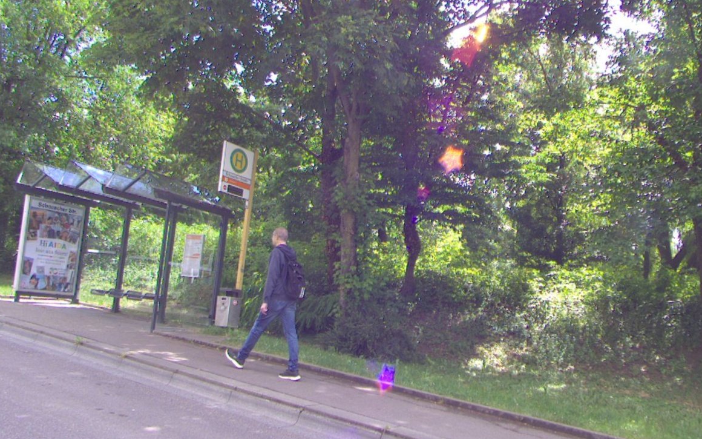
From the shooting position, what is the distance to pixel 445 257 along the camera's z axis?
62.4 ft

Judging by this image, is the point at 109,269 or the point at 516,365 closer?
the point at 516,365

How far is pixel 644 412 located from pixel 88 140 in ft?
66.9

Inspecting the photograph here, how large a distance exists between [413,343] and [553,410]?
442 cm

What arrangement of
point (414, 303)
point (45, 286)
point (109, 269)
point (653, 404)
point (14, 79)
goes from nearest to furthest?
point (653, 404), point (45, 286), point (414, 303), point (14, 79), point (109, 269)

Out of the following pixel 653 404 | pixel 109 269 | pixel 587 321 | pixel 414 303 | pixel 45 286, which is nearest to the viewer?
pixel 653 404

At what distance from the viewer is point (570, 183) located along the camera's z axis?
67.7ft

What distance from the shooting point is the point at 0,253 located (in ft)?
75.2

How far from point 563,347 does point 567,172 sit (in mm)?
9269

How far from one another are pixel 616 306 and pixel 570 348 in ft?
9.09

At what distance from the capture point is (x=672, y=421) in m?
7.64

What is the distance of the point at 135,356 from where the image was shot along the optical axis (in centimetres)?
793

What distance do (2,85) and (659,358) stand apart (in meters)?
17.9

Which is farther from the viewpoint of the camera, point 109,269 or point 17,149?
point 109,269

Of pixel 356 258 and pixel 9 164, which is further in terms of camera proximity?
pixel 9 164

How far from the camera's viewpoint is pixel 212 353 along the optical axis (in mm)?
9090

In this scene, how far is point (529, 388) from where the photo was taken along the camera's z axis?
940 cm

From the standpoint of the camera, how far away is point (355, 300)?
445 inches

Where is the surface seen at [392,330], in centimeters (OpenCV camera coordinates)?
(82, 207, 1140)

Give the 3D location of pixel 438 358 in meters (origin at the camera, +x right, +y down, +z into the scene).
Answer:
(1.79, 2.73, 11.86)

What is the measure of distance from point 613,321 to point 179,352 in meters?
9.10

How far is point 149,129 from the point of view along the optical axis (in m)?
24.6

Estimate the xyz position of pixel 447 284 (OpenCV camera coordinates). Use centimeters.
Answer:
(263, 169, 1588)
